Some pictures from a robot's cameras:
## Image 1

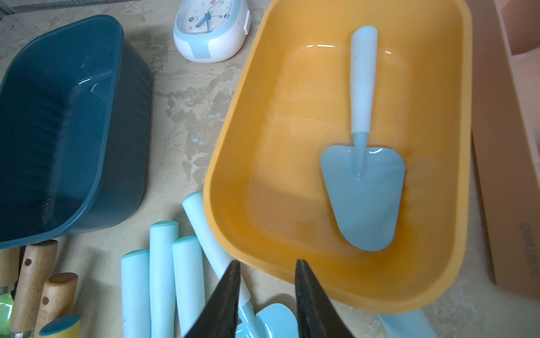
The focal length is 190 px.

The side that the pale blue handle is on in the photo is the right.
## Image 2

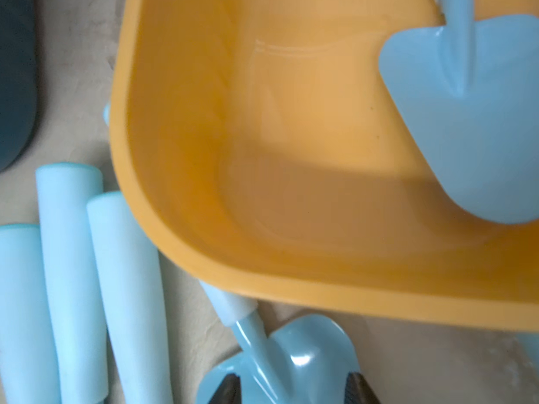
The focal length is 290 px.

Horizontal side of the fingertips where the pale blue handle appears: left
